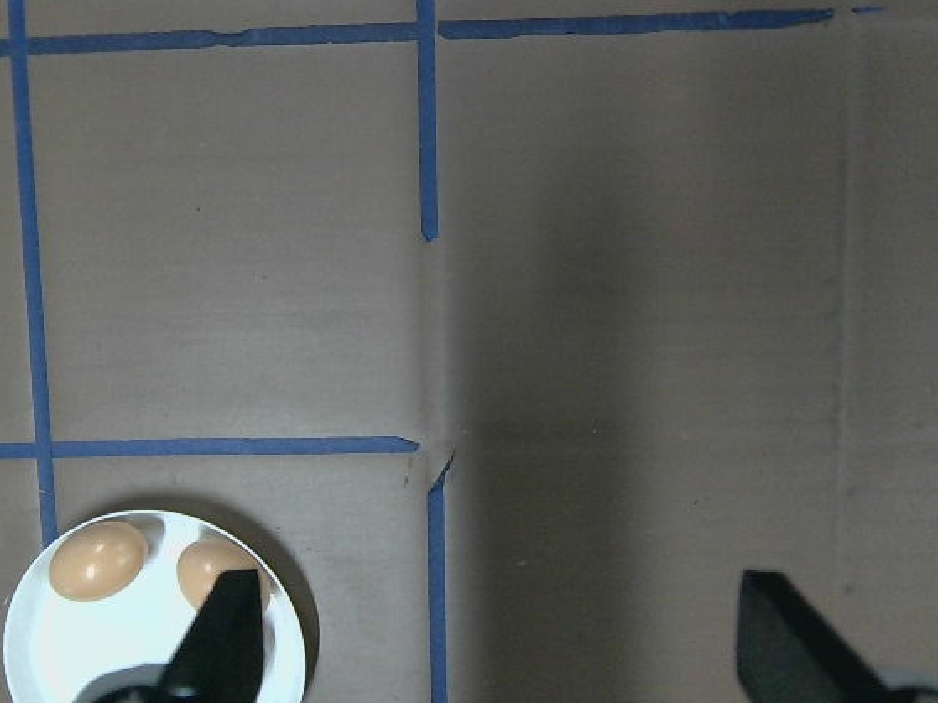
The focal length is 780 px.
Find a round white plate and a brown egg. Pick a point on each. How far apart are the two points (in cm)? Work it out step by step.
Round white plate: at (62, 641), depth ≈ 47.4 cm
Brown egg: at (96, 564), depth ≈ 43.7 cm
Gap across the image ≈ 6.8 cm
Depth gap = 47.4 - 43.7 = 3.7 cm
Distance = sqrt(gap across the image^2 + depth gap^2) = sqrt(6.8^2 + 3.7^2) = 7.7 cm
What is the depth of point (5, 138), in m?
0.455
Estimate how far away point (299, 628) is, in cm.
45.8
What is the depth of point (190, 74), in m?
0.446
